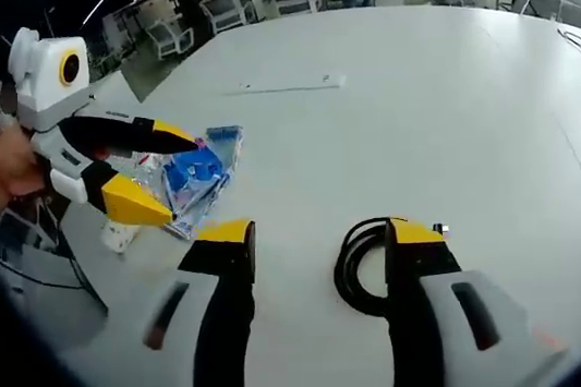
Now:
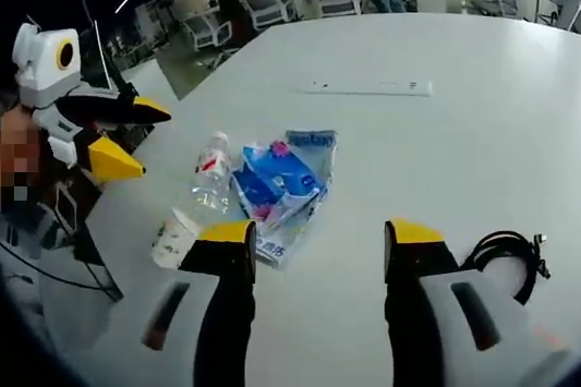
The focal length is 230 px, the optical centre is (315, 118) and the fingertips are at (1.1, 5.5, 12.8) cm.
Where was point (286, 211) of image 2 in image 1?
[194, 195]
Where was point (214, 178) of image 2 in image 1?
[147, 171]
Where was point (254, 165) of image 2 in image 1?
[176, 158]
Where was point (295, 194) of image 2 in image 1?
[202, 180]
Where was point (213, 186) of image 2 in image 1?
[145, 178]
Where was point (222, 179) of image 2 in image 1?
[154, 172]
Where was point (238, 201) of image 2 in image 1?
[165, 190]
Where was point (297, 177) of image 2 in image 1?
[204, 165]
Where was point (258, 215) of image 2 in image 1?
[175, 200]
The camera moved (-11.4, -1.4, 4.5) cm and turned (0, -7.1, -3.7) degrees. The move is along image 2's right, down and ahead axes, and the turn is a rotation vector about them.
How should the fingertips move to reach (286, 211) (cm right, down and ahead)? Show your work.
Same point in image 1: (194, 195)
Lens distortion: too large to triangulate
Depth ≈ 27.3 cm
Right of the camera ≈ -3.6 cm
Down from the camera ≈ 11.8 cm
Offset = (right, down, depth) - fingertips = (-3.6, 11.8, 27.3) - (1.1, 5.5, 12.8) = (-4.7, 6.3, 14.5) cm
Would closing now pinch that exact spot? no
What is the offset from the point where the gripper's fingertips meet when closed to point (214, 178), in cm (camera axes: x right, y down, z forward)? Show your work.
Same point in image 1: (147, 171)
Lens distortion: too large to triangulate
Depth ≈ 31.7 cm
Right of the camera ≈ -15.4 cm
Down from the camera ≈ 9.1 cm
Offset = (right, down, depth) - fingertips = (-15.4, 9.1, 31.7) - (1.1, 5.5, 12.8) = (-16.5, 3.6, 18.9) cm
Would closing now pinch that exact spot? no
